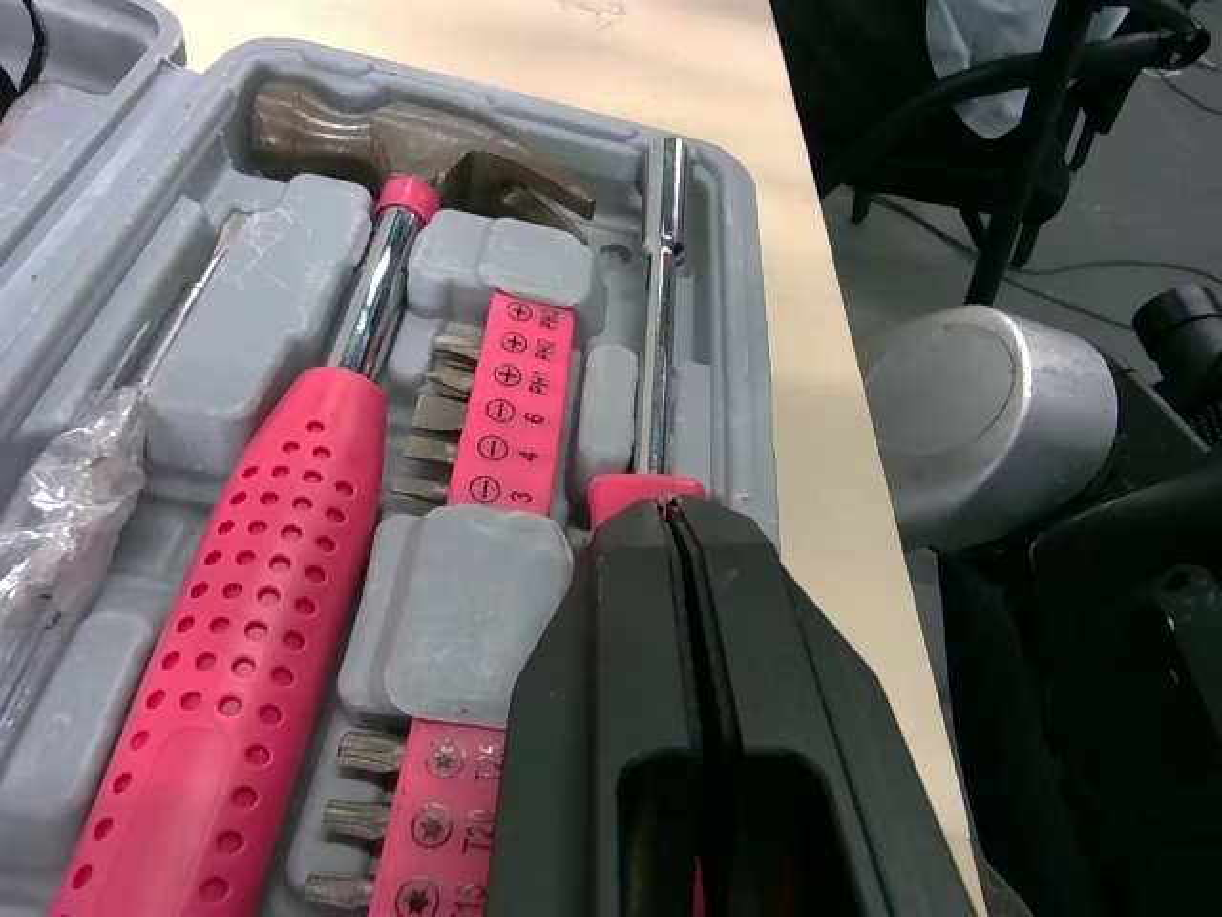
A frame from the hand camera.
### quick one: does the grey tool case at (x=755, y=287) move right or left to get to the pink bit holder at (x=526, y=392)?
left

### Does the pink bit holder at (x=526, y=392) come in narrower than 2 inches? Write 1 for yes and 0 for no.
1

